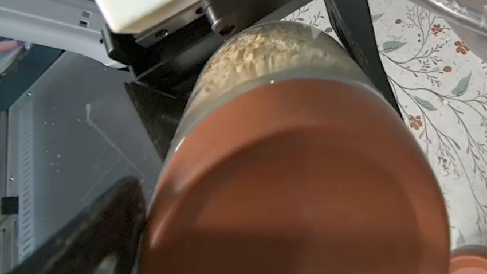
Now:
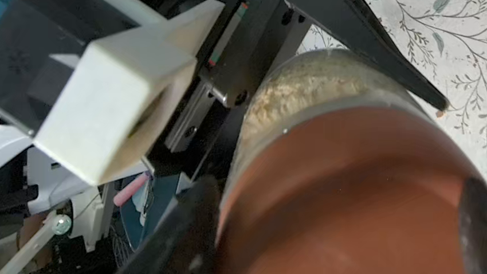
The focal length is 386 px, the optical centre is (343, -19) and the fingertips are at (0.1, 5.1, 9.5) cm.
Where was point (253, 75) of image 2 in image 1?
[246, 16]
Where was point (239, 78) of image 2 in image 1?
[237, 12]
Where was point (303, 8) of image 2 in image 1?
out of view
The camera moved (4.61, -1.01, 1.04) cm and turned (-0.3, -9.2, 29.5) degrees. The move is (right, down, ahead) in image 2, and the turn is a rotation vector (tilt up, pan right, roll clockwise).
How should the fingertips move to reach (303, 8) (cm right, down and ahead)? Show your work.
Same point in image 1: out of view, so can't triangulate
Depth ~ 16.7 cm
Right of the camera = (x - centre x) * depth / focal length = (303 - 343) * 16.7 / 386 = -1.7 cm
Down from the camera = (y - centre y) * depth / focal length = (8 - (-19)) * 16.7 / 386 = 1.2 cm
From the fingertips = (right, down, depth) - fingertips = (-1.7, 1.2, 16.7) - (0.1, 5.1, 9.5) = (-1.8, -3.9, 7.2) cm
If I closed now, would that point be between the fingertips? no
